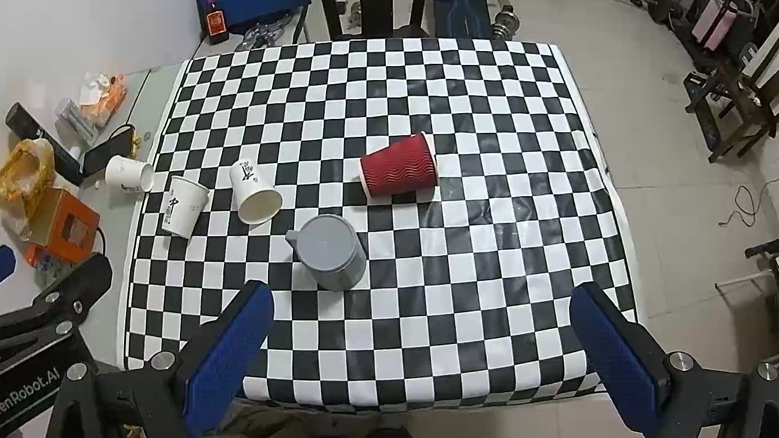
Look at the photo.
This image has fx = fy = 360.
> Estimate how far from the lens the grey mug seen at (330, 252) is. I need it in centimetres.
Roughly 41.6 centimetres.
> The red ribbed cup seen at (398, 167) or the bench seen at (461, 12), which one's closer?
Pretty sure it's the red ribbed cup.
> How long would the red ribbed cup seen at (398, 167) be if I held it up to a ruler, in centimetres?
Around 11.1 centimetres long.
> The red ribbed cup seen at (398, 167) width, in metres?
That'd be about 0.079 metres.
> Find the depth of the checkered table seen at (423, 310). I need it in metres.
The depth is 0.482 metres.
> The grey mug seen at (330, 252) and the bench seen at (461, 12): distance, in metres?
1.641 metres
